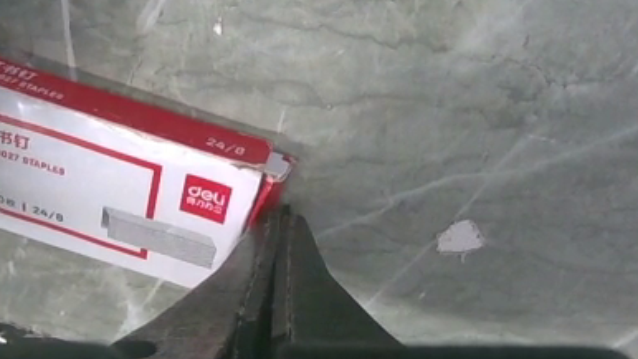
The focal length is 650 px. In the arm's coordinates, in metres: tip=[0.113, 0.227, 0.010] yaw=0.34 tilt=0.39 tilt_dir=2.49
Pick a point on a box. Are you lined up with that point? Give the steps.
Box: at (121, 181)
Spot straight below the gripper: (282, 223)
Gap right in the image ≈ -0.032 m
Gap up in the image ≈ 0.015 m
Image right, in the arm's axes = (cos(yaw), sin(yaw)) = (cos(0.34), sin(0.34)) = (0.943, 0.333)
Image up, in the arm's axes = (-sin(yaw), cos(yaw)) = (-0.333, 0.943)
Move = gap right * image right + gap up * image up = -0.032 * (0.943, 0.333) + 0.015 * (-0.333, 0.943) = (-0.035, 0.003) m
Goal = tip + move = (0.113, 0.227) + (-0.035, 0.003) = (0.078, 0.230) m
Length of the move = sqrt((-0.035)^2 + 0.003^2) = 0.035 m
Lined up (within 0.02 m)? 0.035 >= 0.02, so no
